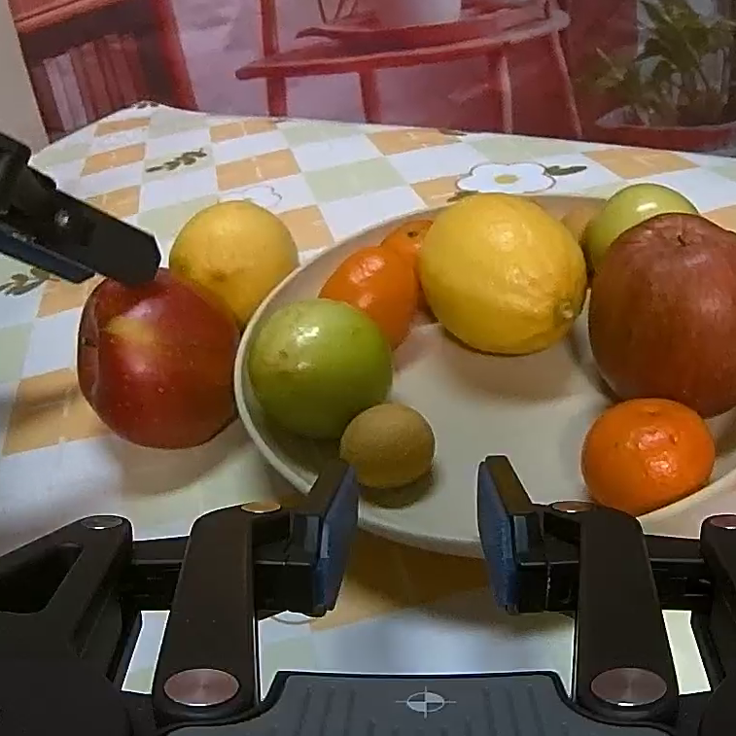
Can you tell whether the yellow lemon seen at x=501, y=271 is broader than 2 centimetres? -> Yes
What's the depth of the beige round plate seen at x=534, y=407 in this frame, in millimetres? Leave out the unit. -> 240
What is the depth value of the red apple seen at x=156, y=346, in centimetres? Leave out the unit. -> 22.5
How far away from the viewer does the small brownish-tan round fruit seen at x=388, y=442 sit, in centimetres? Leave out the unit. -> 20.5
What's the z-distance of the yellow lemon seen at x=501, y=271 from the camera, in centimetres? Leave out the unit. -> 23.2
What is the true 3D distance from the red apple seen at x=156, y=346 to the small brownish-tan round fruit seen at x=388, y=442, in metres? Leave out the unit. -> 0.083
